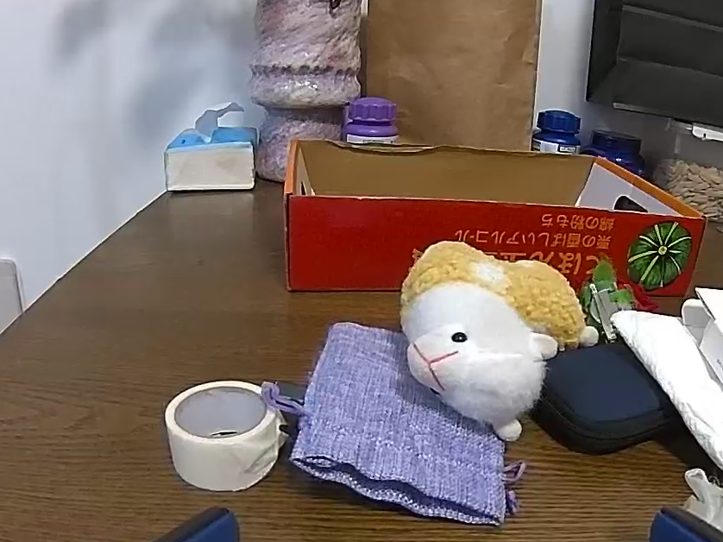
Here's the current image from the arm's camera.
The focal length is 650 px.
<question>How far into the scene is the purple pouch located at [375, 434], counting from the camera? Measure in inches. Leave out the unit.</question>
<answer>10.6</answer>
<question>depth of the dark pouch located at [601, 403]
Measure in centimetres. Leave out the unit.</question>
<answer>30.9</answer>
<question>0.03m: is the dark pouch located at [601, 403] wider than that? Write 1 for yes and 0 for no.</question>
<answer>1</answer>
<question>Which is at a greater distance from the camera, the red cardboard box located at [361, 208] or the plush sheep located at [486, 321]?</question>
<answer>red cardboard box</answer>
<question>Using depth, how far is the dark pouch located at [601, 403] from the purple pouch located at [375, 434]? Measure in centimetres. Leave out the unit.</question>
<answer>11.4</answer>
